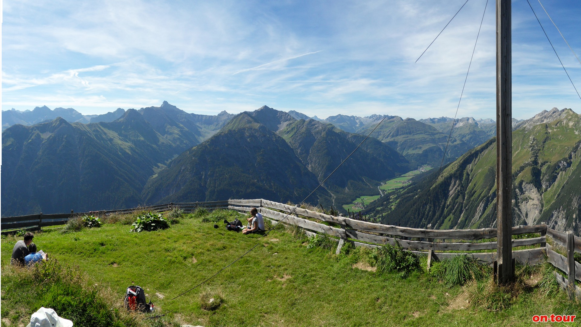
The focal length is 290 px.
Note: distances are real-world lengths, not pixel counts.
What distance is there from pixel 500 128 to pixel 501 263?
389 centimetres

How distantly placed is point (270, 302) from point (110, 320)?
470cm

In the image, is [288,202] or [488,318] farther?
[288,202]

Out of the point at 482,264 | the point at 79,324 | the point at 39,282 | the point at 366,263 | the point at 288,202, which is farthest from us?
the point at 288,202

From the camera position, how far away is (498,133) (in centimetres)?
848

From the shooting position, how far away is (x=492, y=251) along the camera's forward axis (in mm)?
10516

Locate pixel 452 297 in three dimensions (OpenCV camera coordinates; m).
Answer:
(4.97, 4.09, 8.95)

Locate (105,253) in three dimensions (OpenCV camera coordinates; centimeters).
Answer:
(-818, 397, 1290)

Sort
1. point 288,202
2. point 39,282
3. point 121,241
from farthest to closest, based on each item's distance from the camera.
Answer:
point 288,202 > point 121,241 > point 39,282

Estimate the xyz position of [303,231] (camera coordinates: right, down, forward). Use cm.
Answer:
(69, 350, 1498)

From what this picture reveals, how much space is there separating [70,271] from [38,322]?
3.16 meters

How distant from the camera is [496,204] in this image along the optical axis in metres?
8.15

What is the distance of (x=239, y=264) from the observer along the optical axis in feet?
41.2

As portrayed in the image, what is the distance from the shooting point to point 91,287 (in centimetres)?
816

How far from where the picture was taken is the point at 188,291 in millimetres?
10711

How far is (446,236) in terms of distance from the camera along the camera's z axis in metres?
10.5

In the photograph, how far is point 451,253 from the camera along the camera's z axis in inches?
404

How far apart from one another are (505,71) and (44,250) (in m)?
18.3

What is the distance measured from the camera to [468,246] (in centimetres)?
1034

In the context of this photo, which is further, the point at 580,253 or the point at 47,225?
the point at 47,225

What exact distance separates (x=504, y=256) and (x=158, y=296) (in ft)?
36.6

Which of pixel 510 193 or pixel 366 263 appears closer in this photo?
pixel 510 193

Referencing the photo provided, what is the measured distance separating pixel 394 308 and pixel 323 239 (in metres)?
5.01
